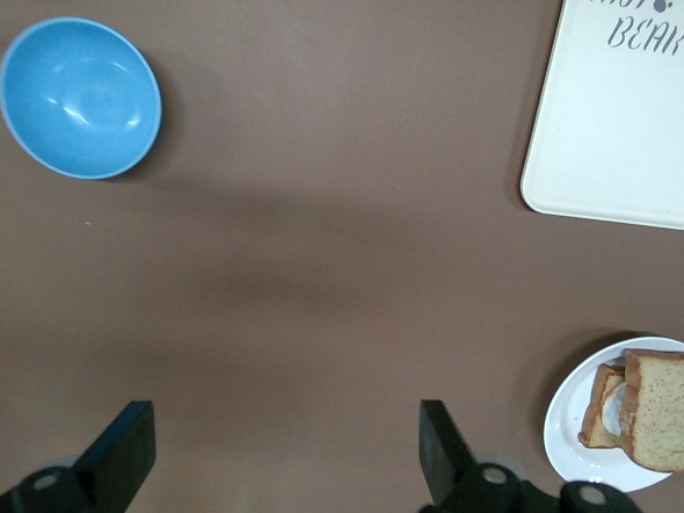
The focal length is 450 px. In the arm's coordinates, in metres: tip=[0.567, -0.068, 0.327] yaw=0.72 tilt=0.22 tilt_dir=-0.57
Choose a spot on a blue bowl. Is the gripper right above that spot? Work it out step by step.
Blue bowl: at (79, 98)
Where the gripper would land: (287, 207)
Error right in the picture ≈ -0.193 m
Error up in the picture ≈ 0.115 m
Picture right, in the arm's axes = (cos(yaw), sin(yaw)) = (cos(0.72), sin(0.72)) = (0.752, 0.659)
Picture up, in the arm's axes = (-sin(yaw), cos(yaw)) = (-0.659, 0.752)
Move = error right × picture right + error up × picture up = -0.193 × (0.752, 0.659) + 0.115 × (-0.659, 0.752) = (-0.221, -0.041) m
Goal = tip + move = (0.567, -0.068) + (-0.221, -0.041) = (0.346, -0.109) m
Length of the move = √((-0.221)² + (-0.041)²) = 0.225 m
Lined up (within 0.02 m)? 0.225 ≥ 0.02, so no
